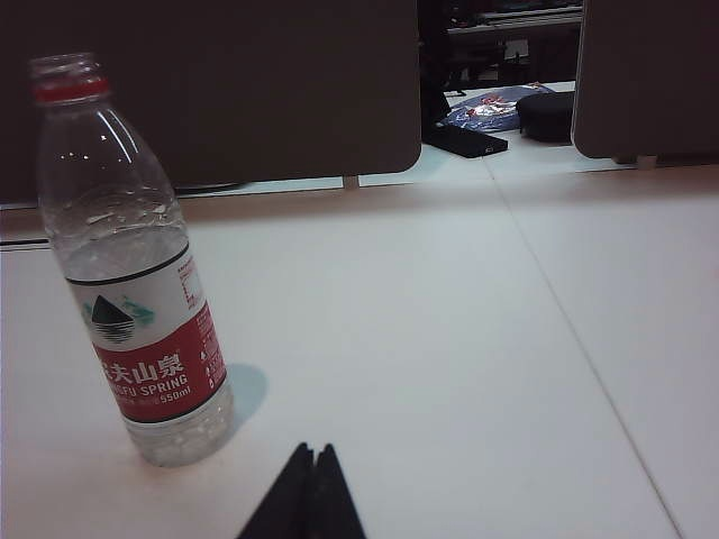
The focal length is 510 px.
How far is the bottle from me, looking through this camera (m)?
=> 0.243 m
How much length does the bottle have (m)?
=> 0.224 m
